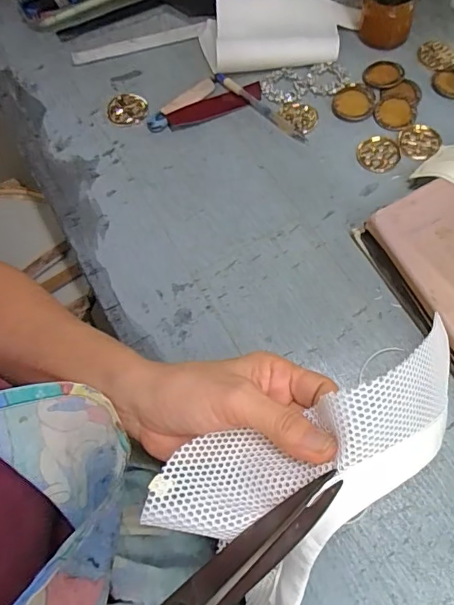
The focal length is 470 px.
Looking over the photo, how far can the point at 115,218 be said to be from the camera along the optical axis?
1.693 ft

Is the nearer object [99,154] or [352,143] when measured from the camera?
[352,143]

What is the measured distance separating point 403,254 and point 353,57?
0.30 meters

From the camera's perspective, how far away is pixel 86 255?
1.640 feet

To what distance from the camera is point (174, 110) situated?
55.5 centimetres

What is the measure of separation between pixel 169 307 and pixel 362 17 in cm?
42.7

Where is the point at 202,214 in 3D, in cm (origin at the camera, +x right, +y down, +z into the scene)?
(-1.9, -9.1, 49.9)

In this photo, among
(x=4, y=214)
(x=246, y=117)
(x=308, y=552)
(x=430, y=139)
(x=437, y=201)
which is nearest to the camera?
(x=308, y=552)

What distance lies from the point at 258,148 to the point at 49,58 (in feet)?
0.98

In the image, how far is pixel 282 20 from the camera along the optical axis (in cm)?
56.4

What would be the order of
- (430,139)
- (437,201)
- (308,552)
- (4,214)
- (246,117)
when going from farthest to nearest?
(4,214) > (246,117) > (430,139) > (437,201) > (308,552)

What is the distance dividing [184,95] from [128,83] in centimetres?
7.8

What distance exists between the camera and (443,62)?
1.715 feet

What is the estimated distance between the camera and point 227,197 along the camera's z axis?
1.648ft

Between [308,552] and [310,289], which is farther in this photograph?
[310,289]

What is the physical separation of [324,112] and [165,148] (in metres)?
0.18

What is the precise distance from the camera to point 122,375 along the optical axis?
312 mm

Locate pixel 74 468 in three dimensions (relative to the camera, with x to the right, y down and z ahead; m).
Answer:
(-0.090, 0.102, 0.312)

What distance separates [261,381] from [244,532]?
86 millimetres

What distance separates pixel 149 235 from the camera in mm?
499

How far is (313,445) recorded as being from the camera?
25.4 cm

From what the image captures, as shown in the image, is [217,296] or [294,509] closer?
[294,509]

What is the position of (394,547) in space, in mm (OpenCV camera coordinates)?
(130, 186, 340)
